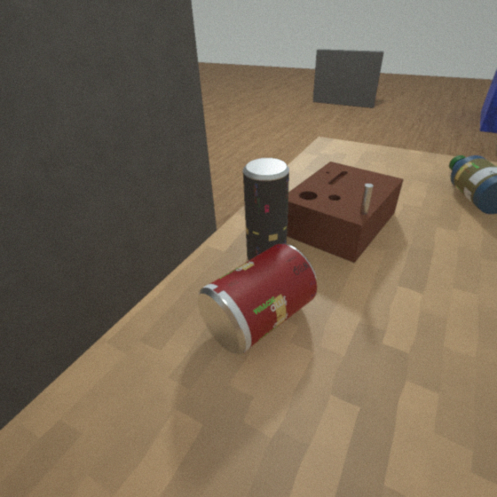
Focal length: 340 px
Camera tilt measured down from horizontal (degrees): 37
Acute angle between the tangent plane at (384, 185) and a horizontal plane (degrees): 0
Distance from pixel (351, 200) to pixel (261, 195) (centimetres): 15.3
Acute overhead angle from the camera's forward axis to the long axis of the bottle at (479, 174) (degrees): 1
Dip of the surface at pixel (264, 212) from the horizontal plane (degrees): 90
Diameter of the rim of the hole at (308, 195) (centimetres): 2.6
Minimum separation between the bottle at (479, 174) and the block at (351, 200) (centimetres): 11.6
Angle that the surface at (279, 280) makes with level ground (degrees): 34
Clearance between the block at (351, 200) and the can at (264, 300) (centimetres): 9.1
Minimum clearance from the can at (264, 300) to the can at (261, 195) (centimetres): 2.0
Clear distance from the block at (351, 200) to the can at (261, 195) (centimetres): 3.2
